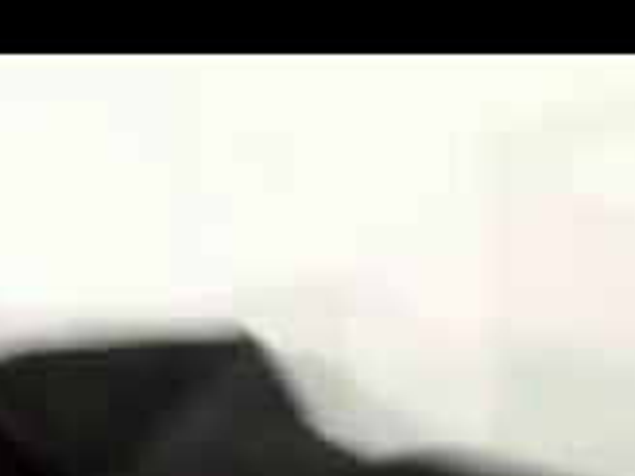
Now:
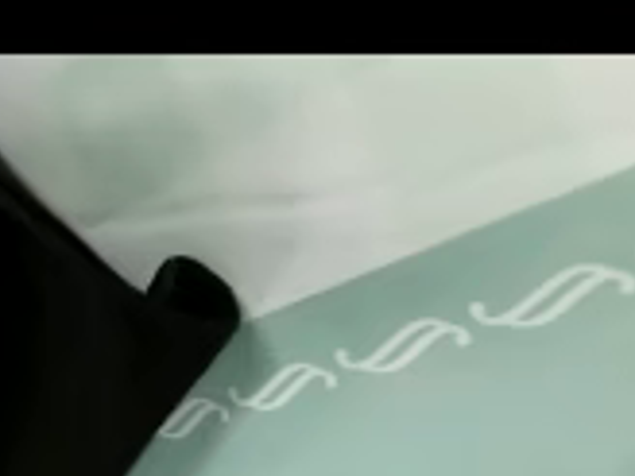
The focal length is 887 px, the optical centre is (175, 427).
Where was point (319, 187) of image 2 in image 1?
out of view
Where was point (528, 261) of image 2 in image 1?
out of view
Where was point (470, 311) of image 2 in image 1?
out of view
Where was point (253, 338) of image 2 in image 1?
out of view
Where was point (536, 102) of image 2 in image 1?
out of view
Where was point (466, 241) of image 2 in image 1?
out of view
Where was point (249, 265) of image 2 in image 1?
out of view
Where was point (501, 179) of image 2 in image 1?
out of view
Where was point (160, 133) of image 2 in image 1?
out of view
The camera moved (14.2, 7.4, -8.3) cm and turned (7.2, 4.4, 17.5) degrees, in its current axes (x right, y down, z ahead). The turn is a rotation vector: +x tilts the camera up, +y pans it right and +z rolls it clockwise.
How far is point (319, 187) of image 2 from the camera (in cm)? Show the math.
Match in image 1: out of view, so can't triangulate
Depth: about 21.5 cm
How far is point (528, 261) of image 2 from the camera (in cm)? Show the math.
Match in image 1: out of view, so can't triangulate
Depth: about 19.2 cm
